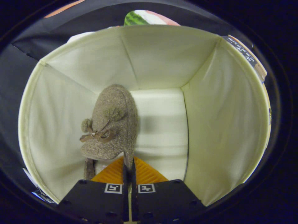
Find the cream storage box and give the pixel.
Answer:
(219,124)

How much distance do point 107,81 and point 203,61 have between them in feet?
0.50

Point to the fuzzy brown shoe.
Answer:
(112, 124)

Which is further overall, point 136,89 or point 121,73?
point 136,89

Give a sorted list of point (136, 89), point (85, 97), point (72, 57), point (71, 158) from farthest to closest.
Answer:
point (136, 89) > point (85, 97) > point (71, 158) > point (72, 57)

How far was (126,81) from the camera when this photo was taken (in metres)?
0.16

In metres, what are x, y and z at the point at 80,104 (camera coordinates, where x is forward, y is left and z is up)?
(0.138, 0.112, 0.014)

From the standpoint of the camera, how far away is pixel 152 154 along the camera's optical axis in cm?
16.9

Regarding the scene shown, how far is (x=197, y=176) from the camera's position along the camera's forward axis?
0.11 meters

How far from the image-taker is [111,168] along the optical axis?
0.301 feet

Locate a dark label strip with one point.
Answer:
(244,53)

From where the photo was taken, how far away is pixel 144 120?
18.9 centimetres

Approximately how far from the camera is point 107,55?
0.09 m

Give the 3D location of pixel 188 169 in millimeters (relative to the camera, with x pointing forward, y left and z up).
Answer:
(151, -82, -122)

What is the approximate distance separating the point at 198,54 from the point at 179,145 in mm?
171

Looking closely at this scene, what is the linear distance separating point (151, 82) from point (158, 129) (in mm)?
99

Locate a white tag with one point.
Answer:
(29, 176)

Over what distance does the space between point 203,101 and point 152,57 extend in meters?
0.10

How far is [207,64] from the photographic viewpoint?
9.8cm

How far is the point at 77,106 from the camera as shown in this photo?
0.421 feet

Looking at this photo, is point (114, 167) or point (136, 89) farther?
point (136, 89)
